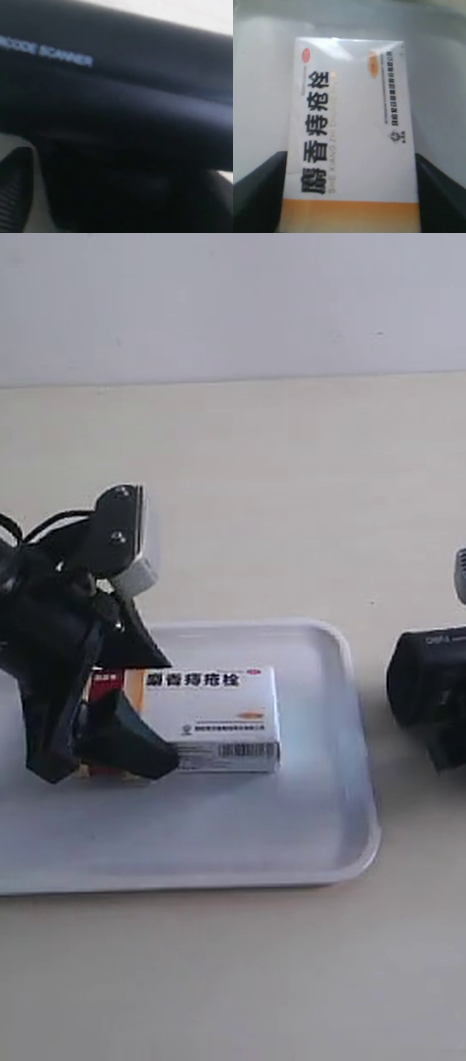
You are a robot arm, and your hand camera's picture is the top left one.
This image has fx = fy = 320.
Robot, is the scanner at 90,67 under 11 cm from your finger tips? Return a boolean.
true
